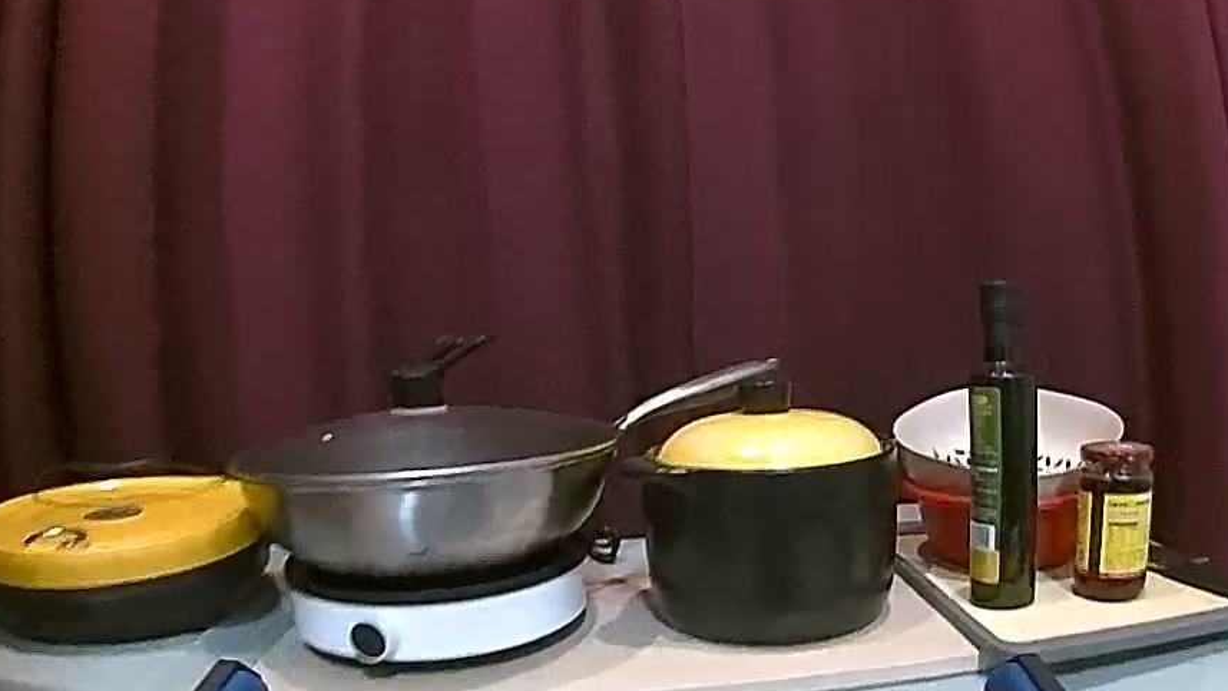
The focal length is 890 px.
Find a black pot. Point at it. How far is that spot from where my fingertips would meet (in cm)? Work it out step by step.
Where the fingertips would meet: pixel (627, 655), depth ≈ 13.1 cm
Black pot: pixel (758, 556), depth ≈ 68.1 cm
Forward = object depth - fingertip depth = 68.1 - 13.1 = 55.0 cm
Right of the fingertips ≈ 10.1 cm
Down from the fingertips ≈ 6.8 cm
Total distance = √(forward² + right² + down²) = √(55.0² + 10.1² + 6.8²) = 56.3 cm
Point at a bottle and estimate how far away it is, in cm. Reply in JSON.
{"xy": [1005, 407], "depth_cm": 66.6}
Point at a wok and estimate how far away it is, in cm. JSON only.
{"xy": [424, 485], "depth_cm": 60.2}
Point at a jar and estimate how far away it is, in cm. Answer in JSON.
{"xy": [1116, 472], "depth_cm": 65.2}
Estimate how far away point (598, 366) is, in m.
1.095
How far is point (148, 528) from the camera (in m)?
0.670
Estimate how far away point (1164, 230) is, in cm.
94.7
